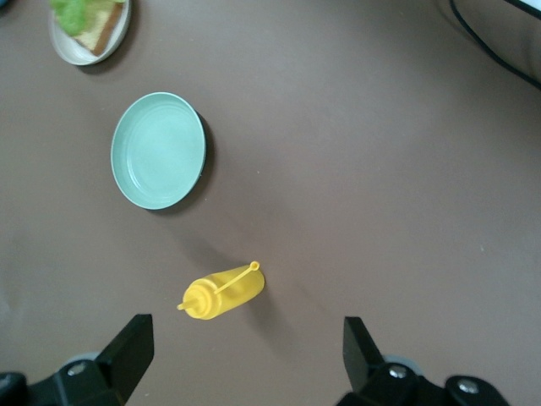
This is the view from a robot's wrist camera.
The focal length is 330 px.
Question: Edge to edge, how wide is the yellow squeeze bottle near (224, 292)?
(A) 5.0 cm
(B) 9.6 cm
Answer: A

Question: depth from camera for the yellow squeeze bottle near (224, 292)
(A) 37.4 cm
(B) 14.6 cm
(C) 23.4 cm
(D) 59.8 cm
Answer: A

Question: For this image, determine the depth of the empty mint-green plate near (157, 150).
(A) 12.7 cm
(B) 26.9 cm
(C) 57.3 cm
(D) 5.9 cm
Answer: C

